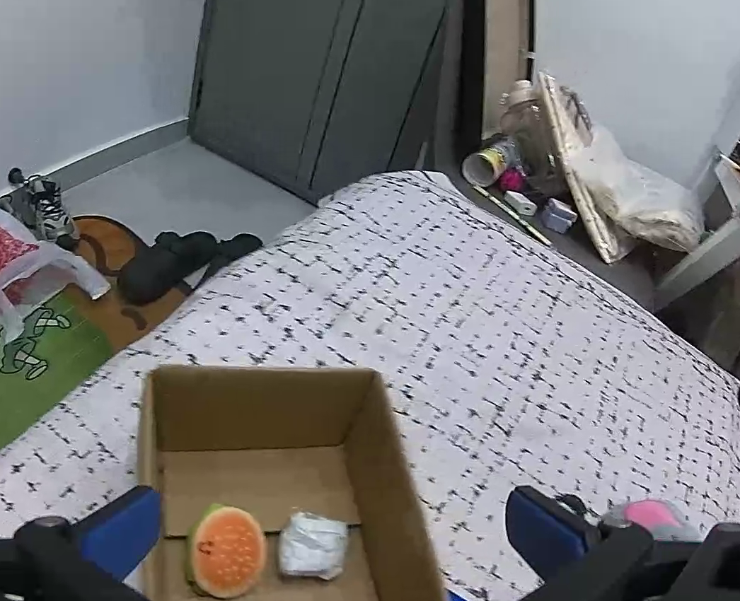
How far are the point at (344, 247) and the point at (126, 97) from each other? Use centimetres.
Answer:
111.1 cm
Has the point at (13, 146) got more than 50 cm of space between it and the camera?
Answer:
yes
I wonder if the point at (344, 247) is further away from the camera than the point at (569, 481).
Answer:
yes
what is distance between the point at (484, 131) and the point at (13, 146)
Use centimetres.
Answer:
108.3 cm
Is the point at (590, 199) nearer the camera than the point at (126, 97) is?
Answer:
yes
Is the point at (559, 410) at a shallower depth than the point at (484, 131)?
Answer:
yes
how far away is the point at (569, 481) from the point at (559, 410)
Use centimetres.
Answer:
8.4 cm
